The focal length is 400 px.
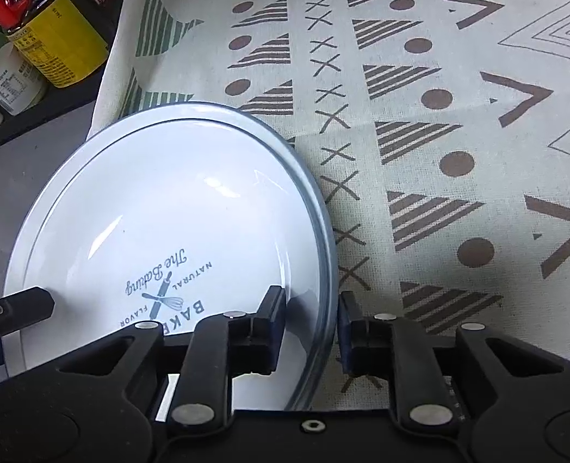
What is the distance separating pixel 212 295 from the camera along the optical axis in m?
0.181

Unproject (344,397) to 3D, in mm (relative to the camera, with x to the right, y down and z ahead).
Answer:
(26, 76, 172)

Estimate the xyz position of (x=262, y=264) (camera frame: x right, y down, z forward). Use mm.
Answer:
(-10, 14, 174)

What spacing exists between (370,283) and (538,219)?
0.298ft

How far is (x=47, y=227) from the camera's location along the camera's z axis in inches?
7.91

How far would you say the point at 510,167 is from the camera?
0.606ft

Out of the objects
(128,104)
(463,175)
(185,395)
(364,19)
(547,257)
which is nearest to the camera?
(185,395)

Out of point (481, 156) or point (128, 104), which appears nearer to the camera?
point (481, 156)

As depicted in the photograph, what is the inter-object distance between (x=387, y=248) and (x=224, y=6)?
0.251 meters

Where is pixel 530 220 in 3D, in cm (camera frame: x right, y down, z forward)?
(12.0, -0.4, 17.4)

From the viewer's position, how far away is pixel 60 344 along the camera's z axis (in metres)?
0.184

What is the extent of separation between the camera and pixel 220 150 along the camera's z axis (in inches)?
7.12

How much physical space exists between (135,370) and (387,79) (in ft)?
0.707

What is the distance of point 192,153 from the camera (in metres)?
0.188

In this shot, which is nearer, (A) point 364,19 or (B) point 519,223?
(B) point 519,223

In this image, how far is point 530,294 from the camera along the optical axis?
16.3 centimetres

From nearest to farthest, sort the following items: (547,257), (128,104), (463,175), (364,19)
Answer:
(547,257)
(463,175)
(364,19)
(128,104)

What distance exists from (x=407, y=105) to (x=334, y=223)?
0.082 m

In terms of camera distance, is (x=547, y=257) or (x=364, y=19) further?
(x=364, y=19)

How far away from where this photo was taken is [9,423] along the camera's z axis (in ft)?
0.160

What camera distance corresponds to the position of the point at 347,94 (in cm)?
23.2

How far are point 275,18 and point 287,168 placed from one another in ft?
0.583

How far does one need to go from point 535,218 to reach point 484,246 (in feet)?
0.102
